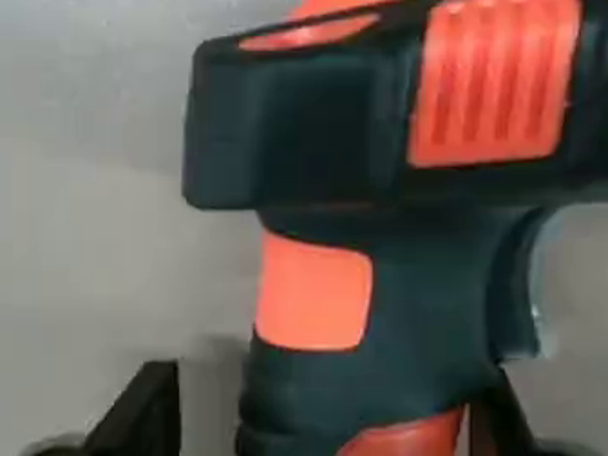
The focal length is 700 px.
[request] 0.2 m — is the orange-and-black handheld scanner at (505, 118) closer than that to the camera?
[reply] yes
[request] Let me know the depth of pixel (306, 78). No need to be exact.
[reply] 0.10 m
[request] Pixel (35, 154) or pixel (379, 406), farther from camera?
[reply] pixel (35, 154)
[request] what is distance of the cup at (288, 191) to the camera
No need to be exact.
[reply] can't see any cup
